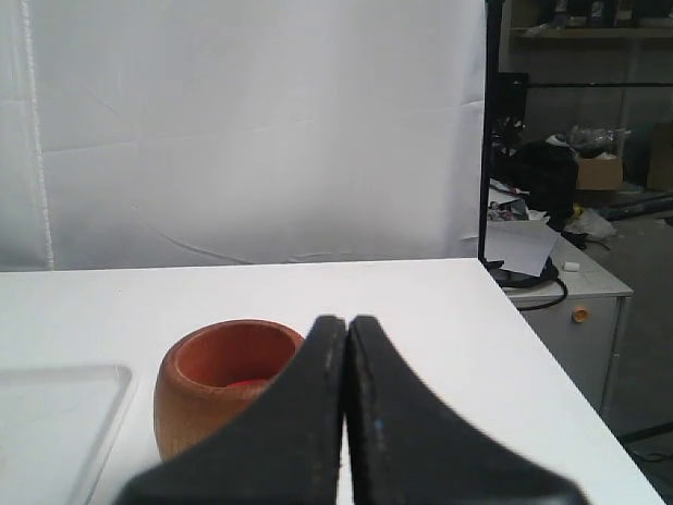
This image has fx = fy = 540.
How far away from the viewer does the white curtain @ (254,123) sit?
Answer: Somewhere near 0.756 m.
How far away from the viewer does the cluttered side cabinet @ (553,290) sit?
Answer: Somewhere near 1.075 m.
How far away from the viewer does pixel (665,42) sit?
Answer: Somewhere near 3.009 m.
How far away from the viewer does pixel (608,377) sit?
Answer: Somewhere near 1.145 m.
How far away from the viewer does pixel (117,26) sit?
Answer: Somewhere near 0.681 m.
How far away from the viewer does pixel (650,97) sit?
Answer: Somewhere near 3.085 m.
